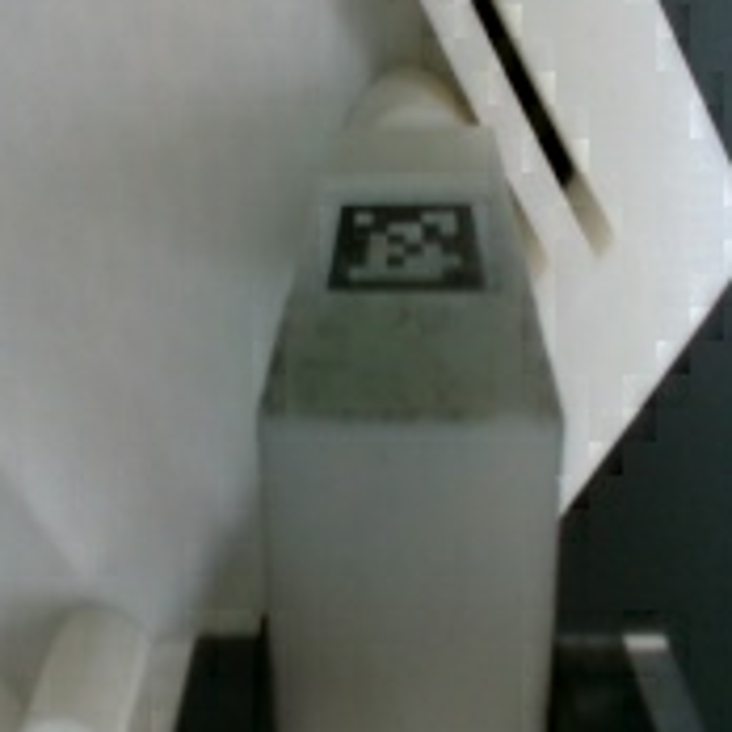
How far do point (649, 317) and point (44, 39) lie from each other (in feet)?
0.441

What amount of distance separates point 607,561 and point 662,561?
1.4 cm

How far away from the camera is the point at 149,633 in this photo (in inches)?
7.17

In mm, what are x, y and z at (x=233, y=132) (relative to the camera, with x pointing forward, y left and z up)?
(152, 31, 30)

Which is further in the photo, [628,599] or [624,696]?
[628,599]

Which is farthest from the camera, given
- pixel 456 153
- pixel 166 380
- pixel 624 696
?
pixel 166 380

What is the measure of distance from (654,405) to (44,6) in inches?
6.03

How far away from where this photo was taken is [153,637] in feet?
0.598

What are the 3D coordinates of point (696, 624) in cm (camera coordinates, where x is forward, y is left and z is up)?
(17.9, -8.8, -3.9)

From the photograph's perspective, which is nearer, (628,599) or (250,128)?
(250,128)

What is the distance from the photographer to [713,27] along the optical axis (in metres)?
0.146

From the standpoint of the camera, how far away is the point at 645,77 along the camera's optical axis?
121 mm

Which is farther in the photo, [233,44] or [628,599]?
[628,599]

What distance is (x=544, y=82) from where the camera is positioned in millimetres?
122

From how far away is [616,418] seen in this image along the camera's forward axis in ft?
0.447

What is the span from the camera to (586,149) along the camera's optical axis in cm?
12.5

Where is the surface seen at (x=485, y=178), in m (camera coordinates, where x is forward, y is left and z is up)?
(0.097, -0.018, 0.015)

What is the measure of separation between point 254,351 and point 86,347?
42 mm

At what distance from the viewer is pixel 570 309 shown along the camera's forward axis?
0.132 metres

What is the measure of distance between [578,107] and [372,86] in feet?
0.147

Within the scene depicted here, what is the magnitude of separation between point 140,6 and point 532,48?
8.5 centimetres

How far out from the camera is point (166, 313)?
6.38 inches

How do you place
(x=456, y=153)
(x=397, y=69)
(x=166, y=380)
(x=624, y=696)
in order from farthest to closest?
1. (x=166, y=380)
2. (x=397, y=69)
3. (x=456, y=153)
4. (x=624, y=696)
